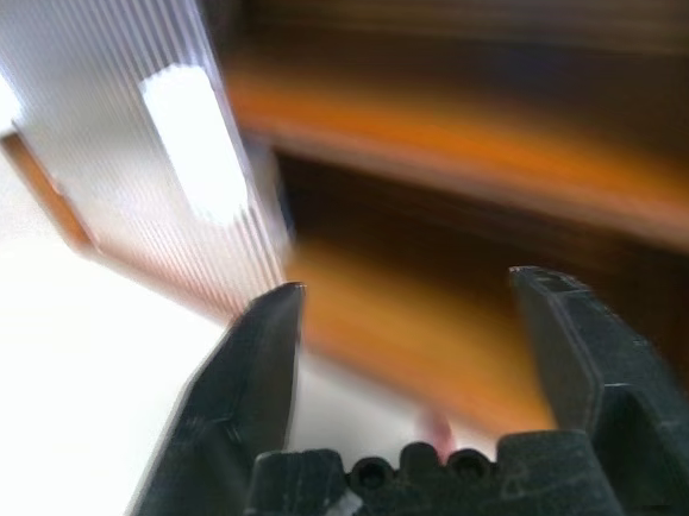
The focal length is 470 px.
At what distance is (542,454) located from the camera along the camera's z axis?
2.40 inches

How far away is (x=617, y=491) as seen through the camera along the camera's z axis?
0.235ft

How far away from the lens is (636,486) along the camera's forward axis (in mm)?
67

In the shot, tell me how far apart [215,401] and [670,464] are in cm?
6.4

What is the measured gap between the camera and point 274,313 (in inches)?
3.62

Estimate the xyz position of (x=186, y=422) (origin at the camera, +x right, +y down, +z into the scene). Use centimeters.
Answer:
(-2.3, 2.4, 7.0)

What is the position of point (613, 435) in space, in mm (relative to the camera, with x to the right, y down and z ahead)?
(41, 27, 71)

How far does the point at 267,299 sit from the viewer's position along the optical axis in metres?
0.10

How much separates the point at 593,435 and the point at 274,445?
0.05 meters

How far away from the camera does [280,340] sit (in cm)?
9.0

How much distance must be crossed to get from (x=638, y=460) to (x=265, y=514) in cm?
5.2

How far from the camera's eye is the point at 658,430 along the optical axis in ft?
0.20

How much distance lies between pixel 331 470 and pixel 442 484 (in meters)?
0.01

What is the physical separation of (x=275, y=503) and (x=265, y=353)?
0.03 meters

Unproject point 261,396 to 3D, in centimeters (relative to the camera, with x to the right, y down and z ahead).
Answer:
(-1.4, 2.3, 7.8)

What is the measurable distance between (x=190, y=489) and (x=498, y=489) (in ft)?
0.13

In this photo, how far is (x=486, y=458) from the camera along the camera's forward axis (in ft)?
0.21

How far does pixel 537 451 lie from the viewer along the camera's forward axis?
6.1cm
